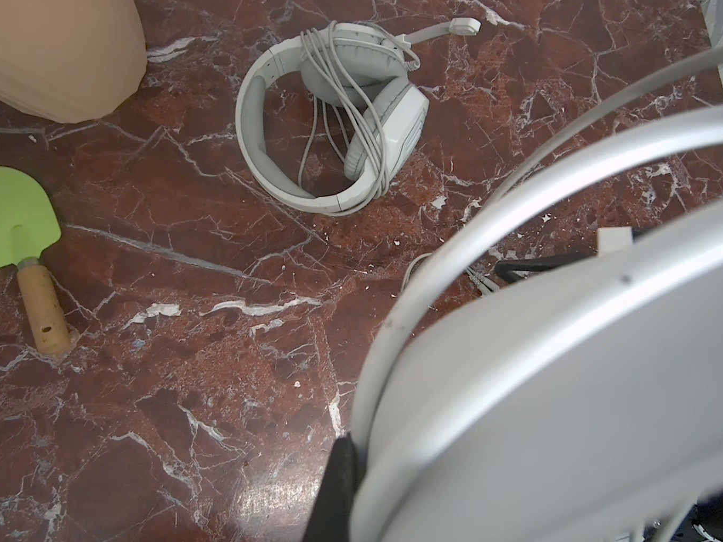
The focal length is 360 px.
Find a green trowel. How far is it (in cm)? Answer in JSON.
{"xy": [8, 216], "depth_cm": 34.9}
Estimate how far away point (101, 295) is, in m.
0.361
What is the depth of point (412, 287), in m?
0.075
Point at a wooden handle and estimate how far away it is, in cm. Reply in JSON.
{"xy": [43, 309], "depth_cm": 32.1}
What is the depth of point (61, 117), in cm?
35.9
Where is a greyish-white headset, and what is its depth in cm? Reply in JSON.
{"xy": [352, 66], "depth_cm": 36.3}
